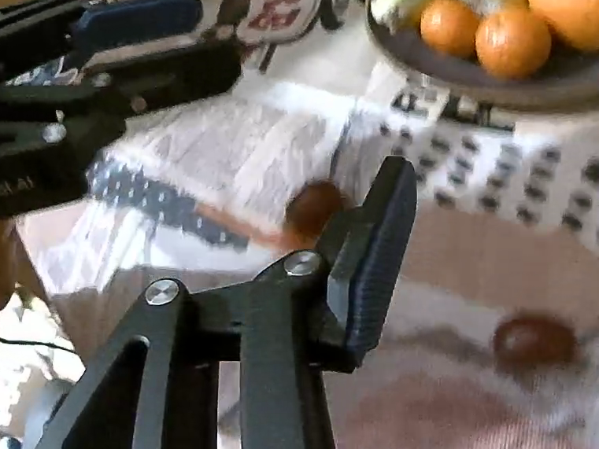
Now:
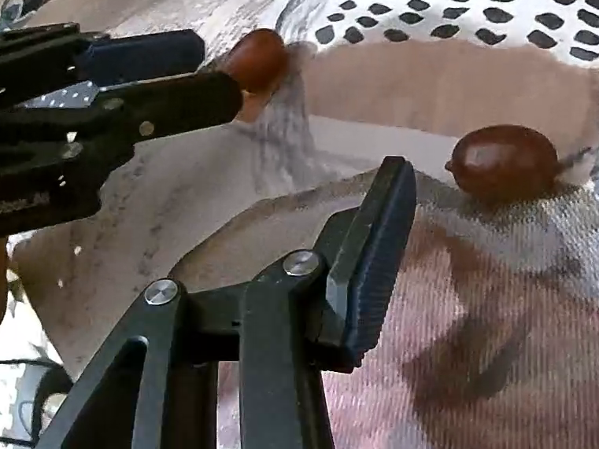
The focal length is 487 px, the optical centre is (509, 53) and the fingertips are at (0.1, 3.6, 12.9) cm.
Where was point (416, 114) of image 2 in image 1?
[460, 284]
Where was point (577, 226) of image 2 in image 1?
[586, 393]
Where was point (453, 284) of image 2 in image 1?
[487, 430]
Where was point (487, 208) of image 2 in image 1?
[517, 373]
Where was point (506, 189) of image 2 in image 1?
[533, 362]
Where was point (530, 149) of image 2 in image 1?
[555, 333]
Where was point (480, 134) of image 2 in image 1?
[515, 321]
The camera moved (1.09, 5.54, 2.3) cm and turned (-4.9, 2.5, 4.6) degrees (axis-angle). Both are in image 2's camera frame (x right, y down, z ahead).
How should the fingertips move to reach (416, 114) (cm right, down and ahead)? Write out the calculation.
In image 1: (460, 284)
Lens distortion: too large to triangulate
Depth by eye ~ 15.5 cm
Right of the camera = (x - centre x) * depth / focal length = (416 - 509) * 15.5 / 487 = -3.0 cm
Down from the camera = (y - centre y) * depth / focal length = (114 - 53) * 15.5 / 487 = 1.9 cm
From the fingertips = (right, down, depth) - fingertips = (-3.0, 1.9, 15.5) - (0.1, 3.6, 12.9) = (-3.1, -1.7, 2.6) cm
Would closing now pinch that exact spot? no
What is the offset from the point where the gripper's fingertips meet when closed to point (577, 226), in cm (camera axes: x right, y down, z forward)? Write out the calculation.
In image 1: (586, 393)
Lens distortion: too large to triangulate
Depth by eye ~ 11.9 cm
Right of the camera ~ 1.8 cm
Down from the camera ~ 4.5 cm
From the fingertips = (right, down, depth) - fingertips = (1.8, 4.5, 11.9) - (0.1, 3.6, 12.9) = (1.7, 0.9, -1.0) cm
Would closing now pinch that exact spot? yes
